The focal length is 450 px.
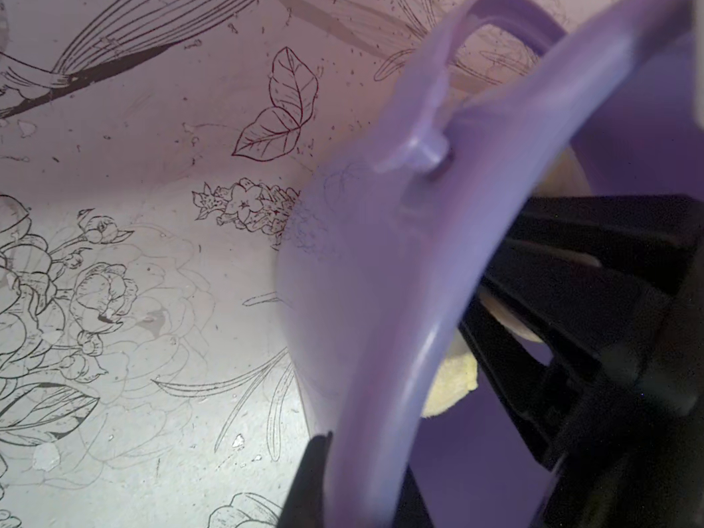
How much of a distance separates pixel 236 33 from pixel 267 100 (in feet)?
0.12

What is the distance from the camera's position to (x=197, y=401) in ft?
0.80

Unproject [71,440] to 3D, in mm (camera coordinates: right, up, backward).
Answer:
(-133, -77, -225)

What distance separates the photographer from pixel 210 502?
25.0cm

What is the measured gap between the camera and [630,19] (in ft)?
0.19

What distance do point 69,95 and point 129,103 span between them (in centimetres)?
2.6

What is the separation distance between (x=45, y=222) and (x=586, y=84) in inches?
9.25

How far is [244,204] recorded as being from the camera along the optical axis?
243mm

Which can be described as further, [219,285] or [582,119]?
[219,285]

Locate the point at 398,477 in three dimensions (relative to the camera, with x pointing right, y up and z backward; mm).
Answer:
(7, -29, -69)

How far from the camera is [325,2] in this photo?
0.25 meters

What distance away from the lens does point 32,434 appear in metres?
0.22

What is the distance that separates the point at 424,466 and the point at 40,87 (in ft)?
0.78

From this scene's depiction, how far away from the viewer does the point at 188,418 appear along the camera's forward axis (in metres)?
0.24

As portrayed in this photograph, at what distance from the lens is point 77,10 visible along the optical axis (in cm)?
20.9

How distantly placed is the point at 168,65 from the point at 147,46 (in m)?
0.01

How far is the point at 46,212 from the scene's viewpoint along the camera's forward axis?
8.35 inches

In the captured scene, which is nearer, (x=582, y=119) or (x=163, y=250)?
(x=582, y=119)

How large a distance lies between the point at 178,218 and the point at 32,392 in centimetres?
9.8

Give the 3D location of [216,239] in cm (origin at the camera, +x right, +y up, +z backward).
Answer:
(-7.2, 1.4, -24.0)
